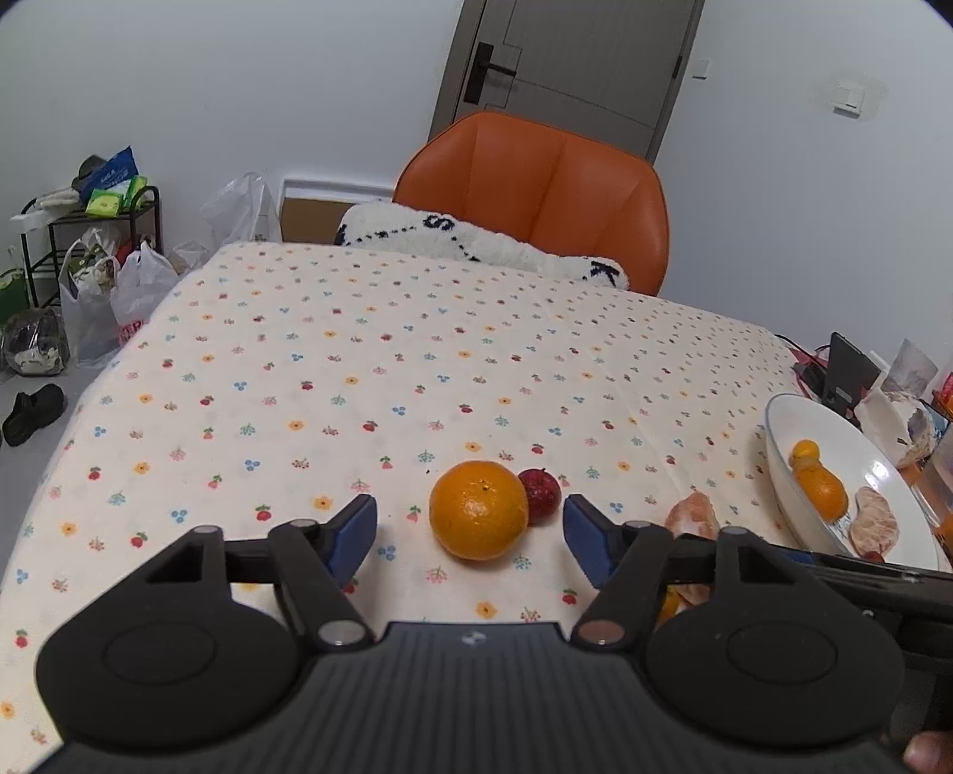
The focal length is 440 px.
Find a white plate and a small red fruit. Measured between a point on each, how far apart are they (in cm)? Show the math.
White plate: at (792, 417), depth ≈ 28.8 cm
Small red fruit: at (544, 493), depth ≈ 18.8 cm
Gap in the image plane ≈ 22.7 cm
Depth gap = 28.8 − 18.8 = 10.0 cm
Total distance = √(gap in the image plane² + depth gap²) = √(22.7² + 10.0²) = 24.8 cm
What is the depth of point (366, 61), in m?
1.146
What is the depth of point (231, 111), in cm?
114.0
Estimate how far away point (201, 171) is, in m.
1.247
